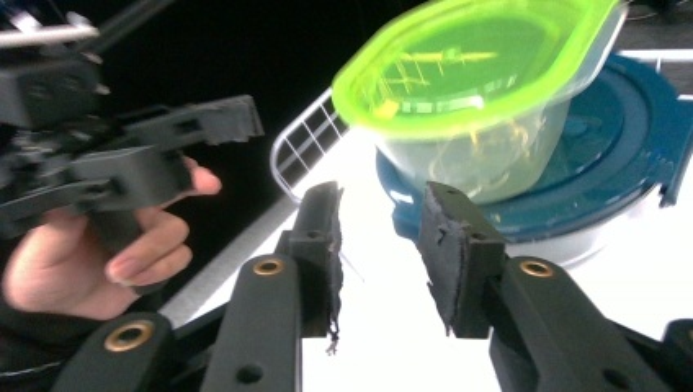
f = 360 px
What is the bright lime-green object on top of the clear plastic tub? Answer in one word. Lid
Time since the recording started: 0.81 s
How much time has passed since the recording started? 0.81 seconds
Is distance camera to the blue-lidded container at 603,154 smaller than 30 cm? yep
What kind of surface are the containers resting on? They are on a bright white surface.
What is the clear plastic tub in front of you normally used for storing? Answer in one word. Food
